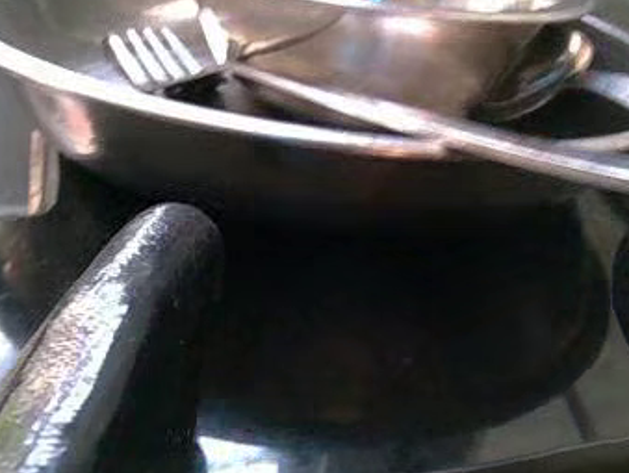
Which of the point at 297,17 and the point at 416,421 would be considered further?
the point at 297,17

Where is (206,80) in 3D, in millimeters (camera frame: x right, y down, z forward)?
(-30, -44, 210)

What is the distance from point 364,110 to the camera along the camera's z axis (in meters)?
0.153

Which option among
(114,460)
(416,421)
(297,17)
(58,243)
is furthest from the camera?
(297,17)

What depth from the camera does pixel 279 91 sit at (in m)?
0.193

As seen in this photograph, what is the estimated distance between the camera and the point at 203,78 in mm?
210

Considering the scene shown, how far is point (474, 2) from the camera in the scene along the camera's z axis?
0.799 feet

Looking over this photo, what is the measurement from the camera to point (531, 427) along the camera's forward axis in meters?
0.125

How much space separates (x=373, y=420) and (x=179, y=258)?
5.5cm

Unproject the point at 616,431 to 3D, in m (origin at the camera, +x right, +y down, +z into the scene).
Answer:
(0.051, 0.033, 0.126)

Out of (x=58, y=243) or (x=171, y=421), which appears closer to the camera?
(x=171, y=421)

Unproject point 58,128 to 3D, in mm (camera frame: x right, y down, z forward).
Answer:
(-51, -22, 150)

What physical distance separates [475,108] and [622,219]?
4.9cm

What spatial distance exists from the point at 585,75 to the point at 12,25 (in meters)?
0.149

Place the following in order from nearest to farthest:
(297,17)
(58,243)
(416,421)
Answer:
(416,421) → (58,243) → (297,17)

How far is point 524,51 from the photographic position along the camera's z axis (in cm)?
19.5

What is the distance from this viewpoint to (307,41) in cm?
18.9

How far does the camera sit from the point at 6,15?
0.190 meters

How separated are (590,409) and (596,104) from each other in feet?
0.309

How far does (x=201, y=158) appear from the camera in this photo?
13.5cm

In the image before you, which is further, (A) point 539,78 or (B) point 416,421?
(A) point 539,78

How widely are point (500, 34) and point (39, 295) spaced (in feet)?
0.398

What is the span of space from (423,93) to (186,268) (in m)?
0.131
